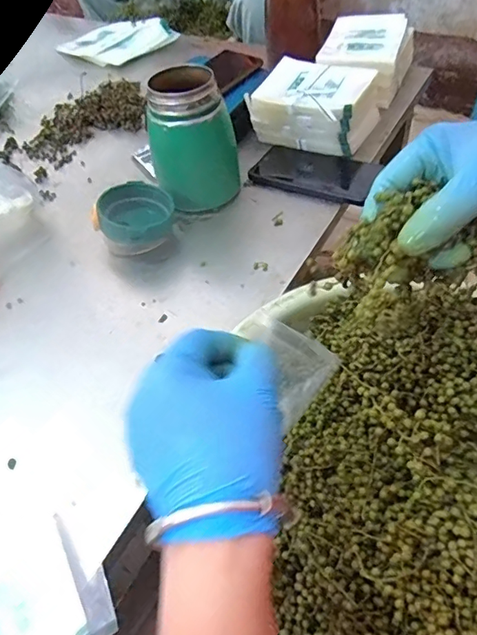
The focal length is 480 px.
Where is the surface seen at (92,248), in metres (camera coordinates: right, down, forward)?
(-0.180, -0.084, 0.594)

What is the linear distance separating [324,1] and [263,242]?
1.175 meters

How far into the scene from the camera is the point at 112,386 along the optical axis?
468mm

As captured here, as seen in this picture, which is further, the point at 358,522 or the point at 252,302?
the point at 252,302

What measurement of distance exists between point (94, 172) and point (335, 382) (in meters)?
0.498

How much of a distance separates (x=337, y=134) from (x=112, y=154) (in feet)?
1.084

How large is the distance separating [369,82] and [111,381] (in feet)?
1.701

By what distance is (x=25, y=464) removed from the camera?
42.2cm

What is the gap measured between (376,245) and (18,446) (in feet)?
1.177

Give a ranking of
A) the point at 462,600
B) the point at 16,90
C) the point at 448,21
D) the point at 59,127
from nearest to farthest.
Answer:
the point at 462,600 → the point at 59,127 → the point at 16,90 → the point at 448,21

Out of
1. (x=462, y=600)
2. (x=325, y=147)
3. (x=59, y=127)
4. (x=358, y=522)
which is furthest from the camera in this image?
(x=59, y=127)

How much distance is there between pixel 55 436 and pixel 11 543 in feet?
0.317

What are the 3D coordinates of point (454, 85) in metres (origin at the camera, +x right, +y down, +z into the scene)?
(0.652, -0.700, 1.461)

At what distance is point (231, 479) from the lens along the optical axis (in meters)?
0.211

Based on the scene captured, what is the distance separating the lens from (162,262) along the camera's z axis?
0.566m

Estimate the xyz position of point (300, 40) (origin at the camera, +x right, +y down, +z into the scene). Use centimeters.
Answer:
(10.1, -45.1, 78.9)

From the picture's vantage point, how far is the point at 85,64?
0.916 meters

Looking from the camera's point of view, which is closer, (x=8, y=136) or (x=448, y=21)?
(x=8, y=136)

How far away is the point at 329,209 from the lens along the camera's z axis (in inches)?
23.11

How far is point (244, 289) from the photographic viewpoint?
52.7cm

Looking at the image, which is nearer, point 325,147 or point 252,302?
point 252,302

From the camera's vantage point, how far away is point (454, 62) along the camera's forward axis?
1401 millimetres

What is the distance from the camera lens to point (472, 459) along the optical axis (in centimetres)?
32.1
